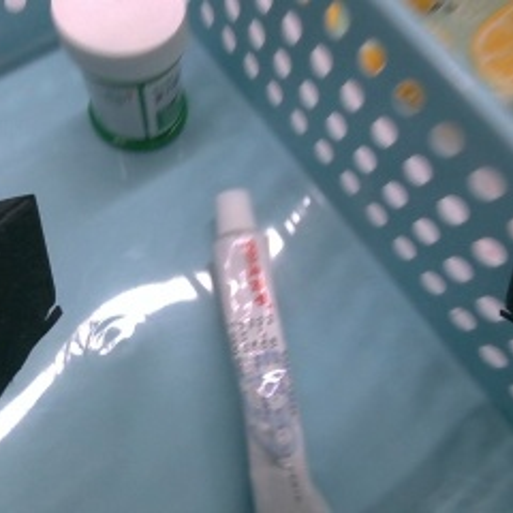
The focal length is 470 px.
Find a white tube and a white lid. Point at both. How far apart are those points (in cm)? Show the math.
White tube: pixel (281, 475), depth ≈ 13.4 cm
White lid: pixel (122, 37), depth ≈ 13.5 cm
Offset across the image ≈ 13.6 cm
Depth offset = 13.5 - 13.4 = 0.1 cm
Distance = √(offset across the image² + depth offset²) = √(13.6² + 0.1²) = 13.6 cm
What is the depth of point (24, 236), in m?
0.077
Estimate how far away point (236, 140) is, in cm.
18.9
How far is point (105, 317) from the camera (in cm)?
16.4
